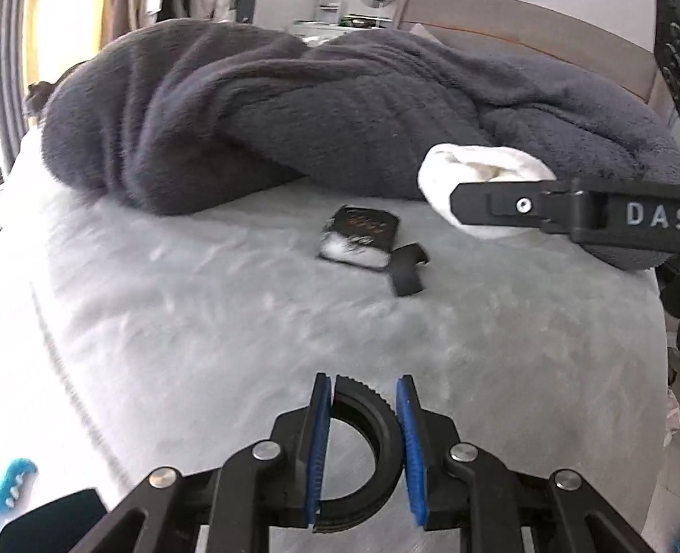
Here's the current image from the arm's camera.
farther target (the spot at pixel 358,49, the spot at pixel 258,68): The spot at pixel 358,49
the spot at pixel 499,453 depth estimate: 0.144 m
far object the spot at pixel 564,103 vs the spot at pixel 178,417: The spot at pixel 564,103
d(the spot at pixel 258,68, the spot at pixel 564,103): 0.356 m
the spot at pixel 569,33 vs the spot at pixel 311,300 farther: The spot at pixel 569,33
